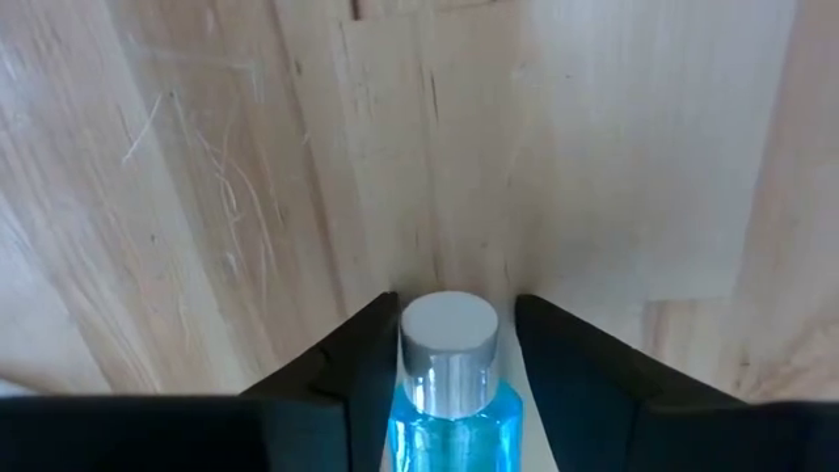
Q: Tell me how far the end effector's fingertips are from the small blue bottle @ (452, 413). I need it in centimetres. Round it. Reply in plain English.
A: Approximately 3 cm.
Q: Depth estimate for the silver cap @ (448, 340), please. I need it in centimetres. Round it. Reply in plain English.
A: The camera is 9 cm from the silver cap @ (448, 340).
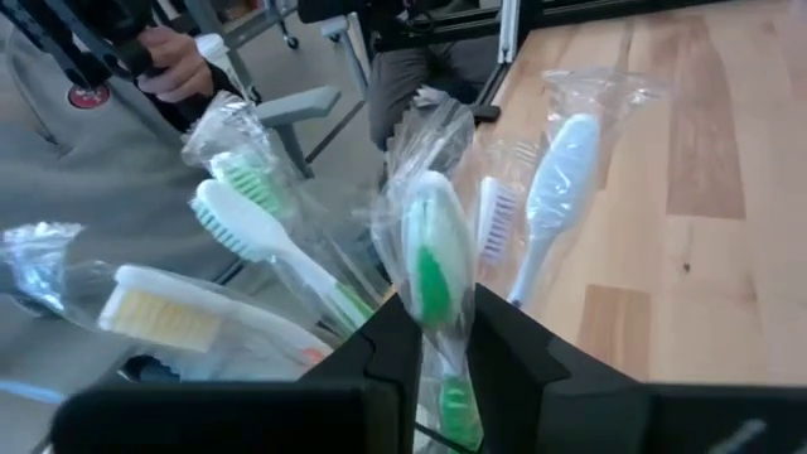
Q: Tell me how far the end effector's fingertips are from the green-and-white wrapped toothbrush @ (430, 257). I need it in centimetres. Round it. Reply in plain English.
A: Approximately 3 cm.
